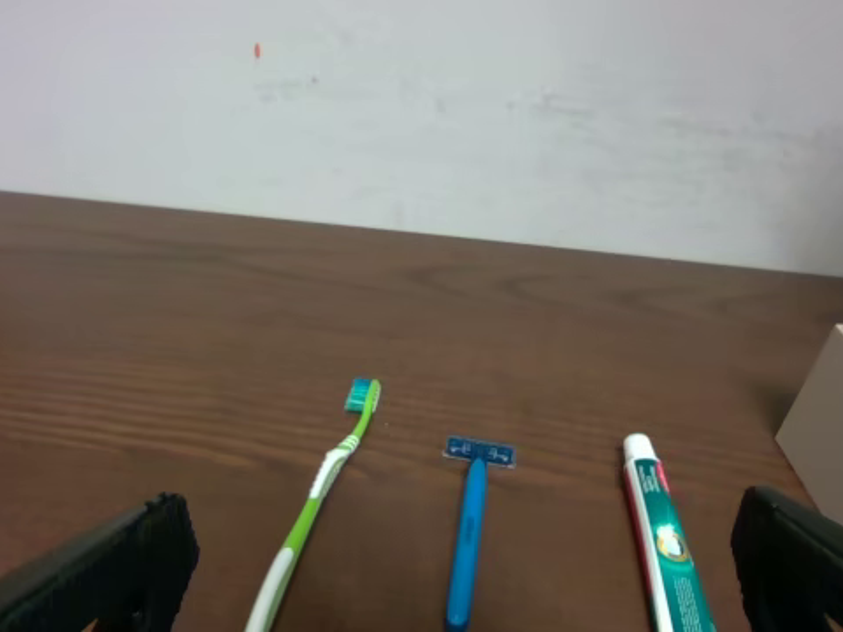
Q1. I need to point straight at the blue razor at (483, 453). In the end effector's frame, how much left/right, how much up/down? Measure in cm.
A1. Right: 1.9 centimetres, down: 14.5 centimetres.

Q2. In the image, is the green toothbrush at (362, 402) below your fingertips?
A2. No.

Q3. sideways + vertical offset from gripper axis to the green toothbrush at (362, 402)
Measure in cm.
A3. Left: 5.6 centimetres, down: 13.4 centimetres.

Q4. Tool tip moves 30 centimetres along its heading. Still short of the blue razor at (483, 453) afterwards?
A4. No.

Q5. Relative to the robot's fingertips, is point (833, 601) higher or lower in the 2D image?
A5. Lower.

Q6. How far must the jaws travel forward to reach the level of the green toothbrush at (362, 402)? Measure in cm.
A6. ~22.8 centimetres.

